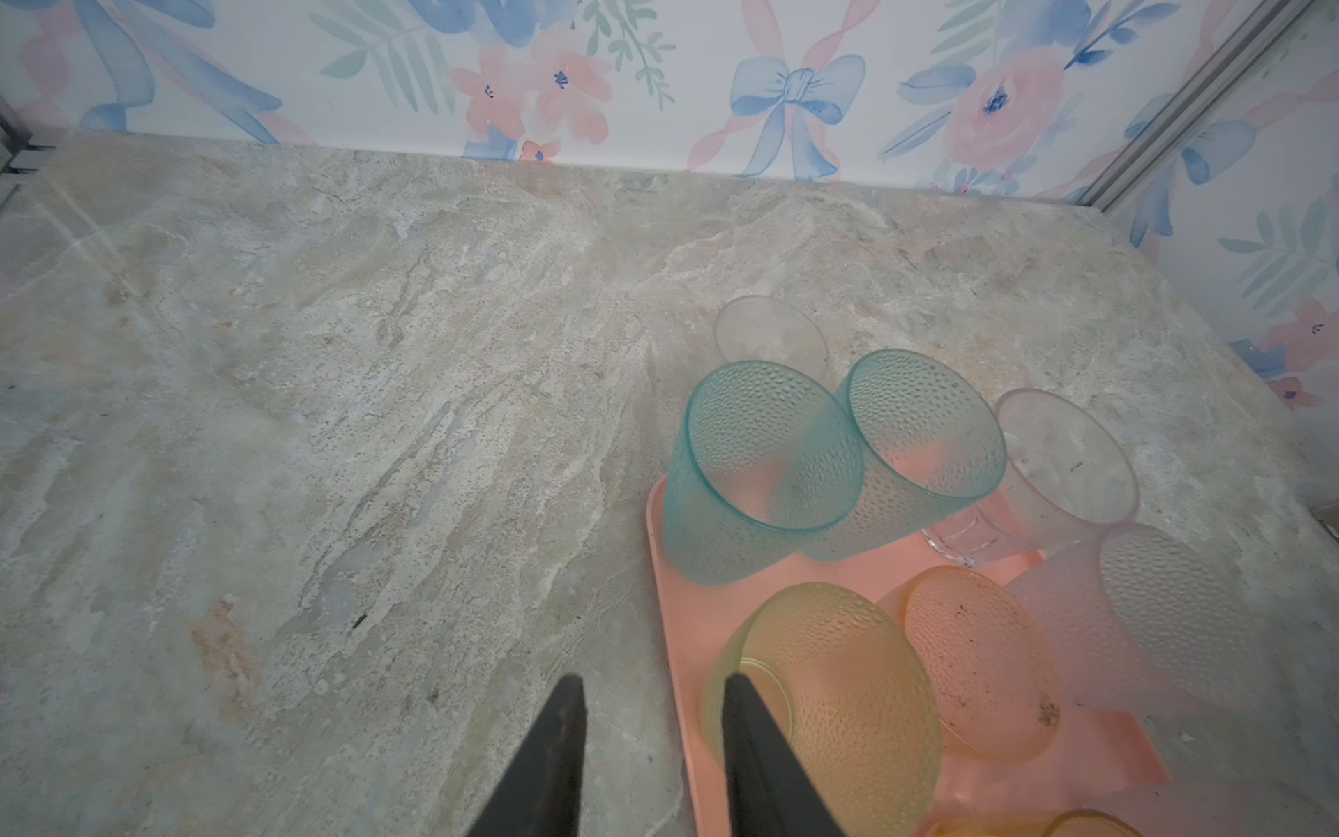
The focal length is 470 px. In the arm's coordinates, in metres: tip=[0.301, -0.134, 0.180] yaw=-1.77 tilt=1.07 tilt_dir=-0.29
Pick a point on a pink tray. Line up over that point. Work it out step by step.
Pink tray: pixel (1099, 757)
Going straight down, the gripper lands at: (596, 745)
Offset right in the picture: about 0.292 m
Offset up in the picture: about -0.005 m
Picture right, in the arm's axes = (cos(yaw), sin(yaw)) = (cos(-1.77), sin(-1.77)) = (-0.198, -0.980)
Picture up, in the arm's axes = (-sin(yaw), cos(yaw)) = (0.980, -0.198)
Move = offset right * picture right + offset up * picture up = 0.292 * (-0.198, -0.980) + (-0.005) * (0.980, -0.198) = (-0.063, -0.285) m
Target = tip + move = (0.301, -0.134) + (-0.063, -0.285) = (0.238, -0.419) m
Distance to move = sqrt((-0.063)^2 + (-0.285)^2) = 0.292 m
Lined up to begin with (within 0.02 m)? 0.292 >= 0.02, so no
